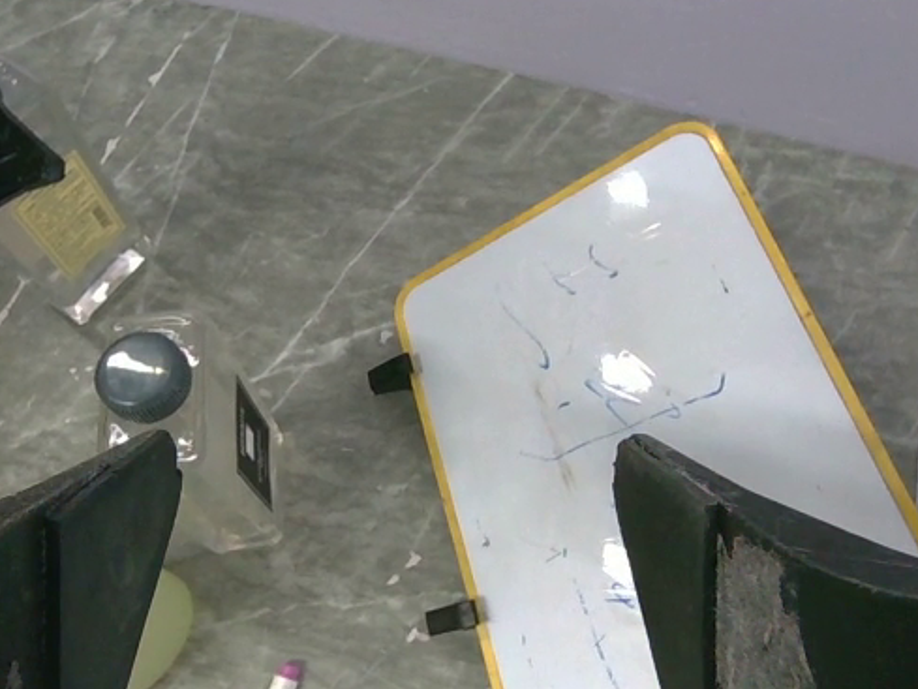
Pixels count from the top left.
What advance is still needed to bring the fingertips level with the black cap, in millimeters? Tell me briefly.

95 mm.

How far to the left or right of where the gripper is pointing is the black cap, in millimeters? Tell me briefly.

Roughly 106 mm left.

